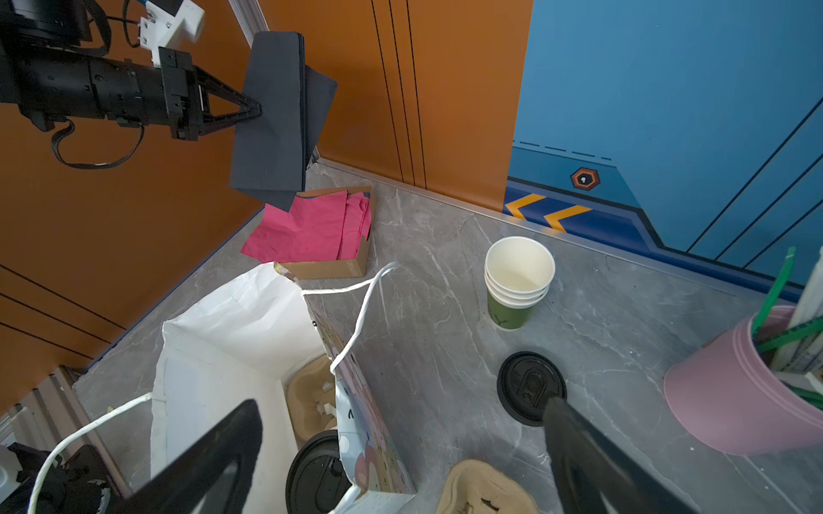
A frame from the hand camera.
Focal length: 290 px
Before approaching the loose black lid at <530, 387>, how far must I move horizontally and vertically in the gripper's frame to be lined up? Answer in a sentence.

The in-plane displacement from the gripper axis to the loose black lid at <530, 387> amounts to 17 centimetres right and 25 centimetres down.

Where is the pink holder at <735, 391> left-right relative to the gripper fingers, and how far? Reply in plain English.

35 centimetres right to line up with the pink holder at <735, 391>.

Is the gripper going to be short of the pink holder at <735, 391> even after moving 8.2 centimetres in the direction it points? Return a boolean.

True

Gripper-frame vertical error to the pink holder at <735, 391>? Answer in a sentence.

The gripper's vertical error to the pink holder at <735, 391>, expressed in its own frame, is 17 centimetres down.

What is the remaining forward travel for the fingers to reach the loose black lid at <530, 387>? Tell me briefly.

About 22 centimetres along the axis.

